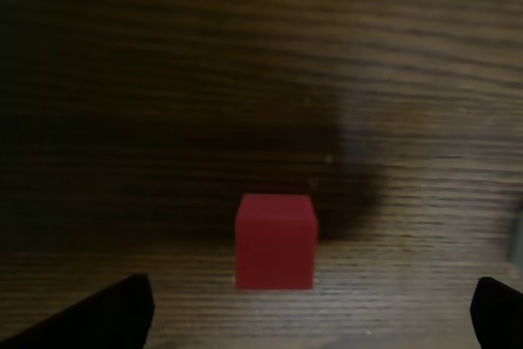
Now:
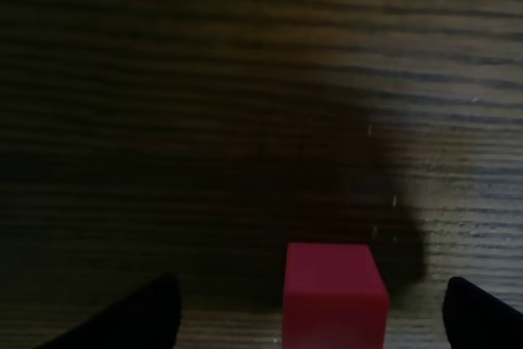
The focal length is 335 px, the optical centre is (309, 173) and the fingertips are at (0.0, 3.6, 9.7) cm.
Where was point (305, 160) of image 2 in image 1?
[256, 124]
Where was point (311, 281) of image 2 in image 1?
[258, 214]
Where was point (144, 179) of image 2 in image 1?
[121, 139]
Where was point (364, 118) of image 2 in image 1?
[302, 91]
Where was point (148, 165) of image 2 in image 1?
[124, 127]
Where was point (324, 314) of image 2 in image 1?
[268, 233]
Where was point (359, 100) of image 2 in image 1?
[296, 78]
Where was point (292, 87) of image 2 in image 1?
[244, 66]
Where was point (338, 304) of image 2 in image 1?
[279, 225]
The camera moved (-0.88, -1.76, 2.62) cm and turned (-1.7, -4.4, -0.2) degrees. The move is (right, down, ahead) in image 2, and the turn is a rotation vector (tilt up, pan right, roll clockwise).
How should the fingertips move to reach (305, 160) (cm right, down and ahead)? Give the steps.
In image 1: (256, 124)
Lens distortion: small
With the camera's turn undone = (256, 124) rotated by (1.7, 4.4, 0.2) degrees = (282, 114)
Parallax in y = 114 - 160 = -46 px
Pixels from centre = 114 - 173 = -59 px
Depth = (focal length * move down - pixels from centre * move ahead) / parallax = (335 * (-1.76) - (-59) * 2.62) / (-46) = (-589.6 - (-154.58)) / (-46) = -435.02 / (-46) = 9.5 cm
Right of the camera = (x - centre x) * depth / focal length = (305 - 309) * 9.5 / 335 = -0.1 cm
Down from the camera = (y - centre y) * depth / focal length = (160 - 173) * 9.5 / 335 = -0.4 cm
Offset = (right, down, depth) - fingertips = (-0.1, -0.4, 9.5) - (0.0, 3.6, 9.7) = (-0.1, -4.0, -0.2) cm
Between the fingers? no
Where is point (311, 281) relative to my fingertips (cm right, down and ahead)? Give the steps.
In image 1: (258, 214)
Lens distortion: small
With the camera's turn undone = (258, 214) rotated by (1.7, 4.4, 0.2) degrees = (284, 203)
Parallax in y = 203 - 281 = -78 px
Pixels from centre = 203 - 173 = 30 px
Depth = (focal length * move down - pixels from centre * move ahead) / parallax = (335 * (-1.76) - 30 * 2.62) / (-78) = (-589.6 - 78.6) / (-78) = -668.2 / (-78) = 8.6 cm
Right of the camera = (x - centre x) * depth / focal length = (311 - 309) * 8.6 / 335 = 0.1 cm
Down from the camera = (y - centre y) * depth / focal length = (281 - 173) * 8.6 / 335 = 2.8 cm
Offset = (right, down, depth) - fingertips = (0.1, 2.8, 8.6) - (0.0, 3.6, 9.7) = (0.1, -0.8, -1.1) cm
Between the fingers? maybe
